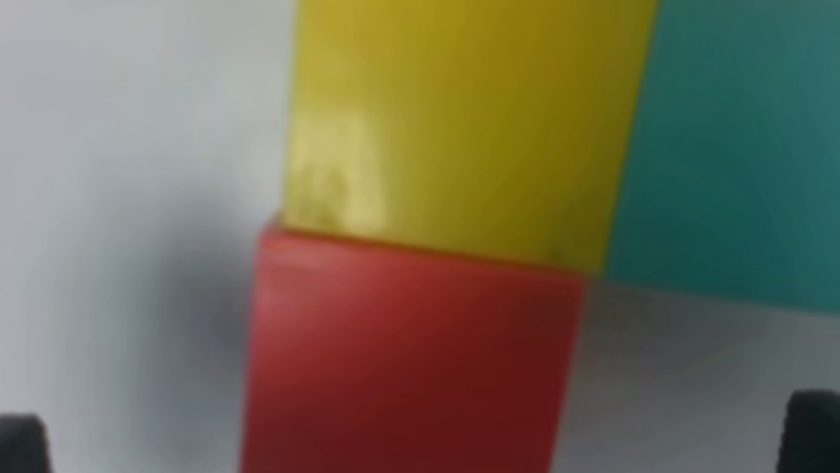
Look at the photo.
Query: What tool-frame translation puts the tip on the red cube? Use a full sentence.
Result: To bring the fingertips to the red cube, the gripper must move 0.1 centimetres right, 1.6 centimetres up and 0.7 centimetres back.
